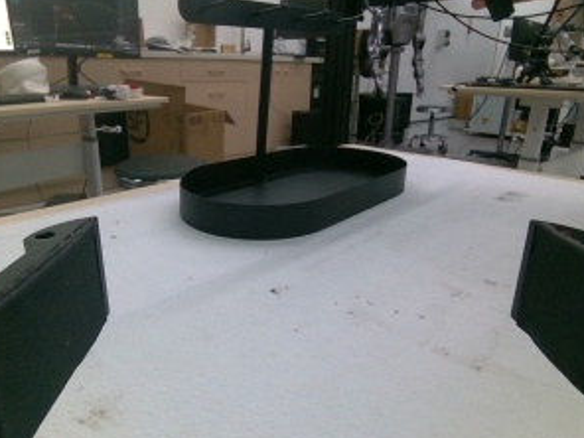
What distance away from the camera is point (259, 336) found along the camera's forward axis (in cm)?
22.7

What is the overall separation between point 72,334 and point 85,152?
204.7cm

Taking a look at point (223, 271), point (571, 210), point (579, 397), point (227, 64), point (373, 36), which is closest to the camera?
point (579, 397)

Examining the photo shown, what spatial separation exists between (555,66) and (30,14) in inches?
94.23

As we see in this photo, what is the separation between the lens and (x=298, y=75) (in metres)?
3.256

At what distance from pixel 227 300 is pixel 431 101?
4.035m

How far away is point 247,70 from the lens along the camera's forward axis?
300.3 centimetres

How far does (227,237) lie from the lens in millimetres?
352

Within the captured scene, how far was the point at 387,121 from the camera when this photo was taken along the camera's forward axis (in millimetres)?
3526

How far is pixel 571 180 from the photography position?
582mm

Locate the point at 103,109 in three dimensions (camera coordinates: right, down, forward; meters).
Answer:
(-0.673, -0.391, 1.482)

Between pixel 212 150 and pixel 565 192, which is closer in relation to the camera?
pixel 565 192

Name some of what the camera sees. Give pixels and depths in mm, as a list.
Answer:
- tray (292, 214): 351 mm

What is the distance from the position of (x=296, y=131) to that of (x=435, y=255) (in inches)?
119.16

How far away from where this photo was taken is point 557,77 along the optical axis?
7.036 feet

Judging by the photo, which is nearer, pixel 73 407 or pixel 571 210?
pixel 73 407

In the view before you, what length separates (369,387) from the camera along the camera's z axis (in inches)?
7.72

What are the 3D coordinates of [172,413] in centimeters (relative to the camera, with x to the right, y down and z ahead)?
(-4.9, 8.0, 17.4)
